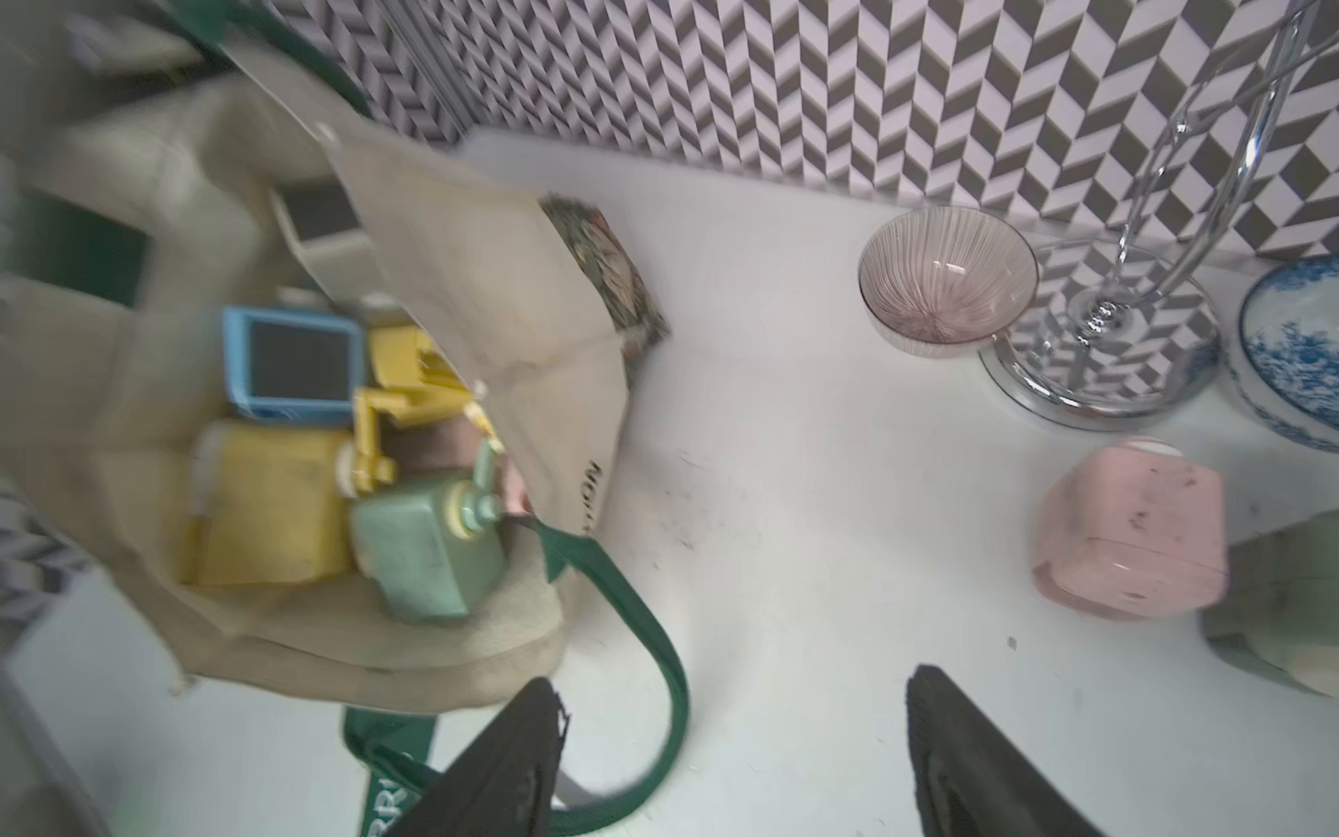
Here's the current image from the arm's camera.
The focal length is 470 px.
Question: To pick up the green sharpener located at [425, 527], how wide is it across? Use a full sentence.
Answer: The green sharpener located at [425, 527] is approximately 89 mm in width.

Question: Which is the more distant of the pink pencil sharpener located at [1132, 542] and the green sharpener located at [425, 527]? Use a full sentence.
Answer: Of the pair the pink pencil sharpener located at [1132, 542] and the green sharpener located at [425, 527], the one farther out is the green sharpener.

Question: How far off is the pink pencil sharpener located at [1132, 542] from the green sharpener located at [425, 527]? Use a full sentence.
Answer: Measured point to point, the green sharpener located at [425, 527] and the pink pencil sharpener located at [1132, 542] are 378 mm apart.

